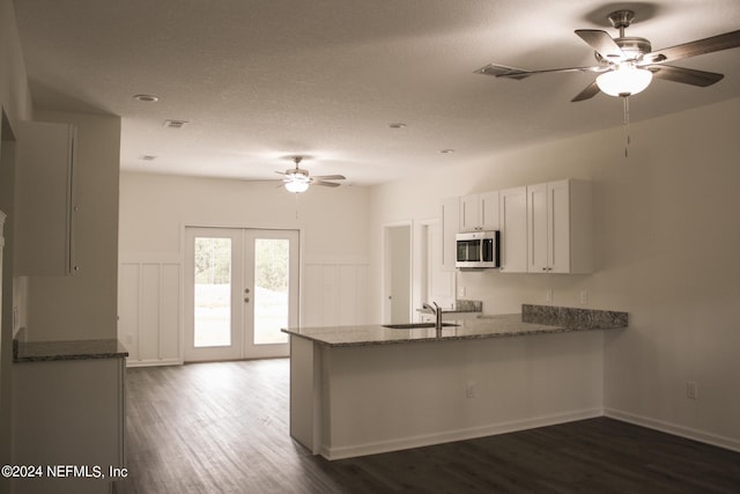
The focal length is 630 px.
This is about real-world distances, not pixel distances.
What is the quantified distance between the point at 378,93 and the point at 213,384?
13.7 ft

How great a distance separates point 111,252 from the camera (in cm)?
501

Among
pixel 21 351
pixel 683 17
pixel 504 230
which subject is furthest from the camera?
pixel 504 230

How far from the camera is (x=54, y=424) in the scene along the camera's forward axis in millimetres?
3621

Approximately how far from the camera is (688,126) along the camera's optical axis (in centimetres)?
500

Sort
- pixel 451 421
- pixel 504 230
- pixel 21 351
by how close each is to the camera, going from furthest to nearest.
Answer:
pixel 504 230, pixel 451 421, pixel 21 351

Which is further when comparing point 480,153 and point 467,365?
point 480,153

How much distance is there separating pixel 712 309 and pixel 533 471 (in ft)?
6.41

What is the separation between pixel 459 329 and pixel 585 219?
5.38ft

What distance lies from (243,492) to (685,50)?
3.35 m

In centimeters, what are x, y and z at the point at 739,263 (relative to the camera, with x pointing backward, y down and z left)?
(-464, 12, -272)

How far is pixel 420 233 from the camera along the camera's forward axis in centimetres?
848

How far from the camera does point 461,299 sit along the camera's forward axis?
751 centimetres

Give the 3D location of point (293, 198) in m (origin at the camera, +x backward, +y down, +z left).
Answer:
(-9.36, -0.72, 1.14)

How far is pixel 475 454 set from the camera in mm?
4562

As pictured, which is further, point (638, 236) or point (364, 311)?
point (364, 311)

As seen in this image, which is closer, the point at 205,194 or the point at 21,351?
the point at 21,351

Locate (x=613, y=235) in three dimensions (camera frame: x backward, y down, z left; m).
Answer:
(-5.60, -0.10, -2.16)

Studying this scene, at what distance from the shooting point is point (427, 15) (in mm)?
3113

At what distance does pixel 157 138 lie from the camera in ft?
19.9

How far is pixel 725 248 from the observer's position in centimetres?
474

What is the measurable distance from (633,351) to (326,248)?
5.13 metres

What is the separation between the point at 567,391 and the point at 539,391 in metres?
0.32
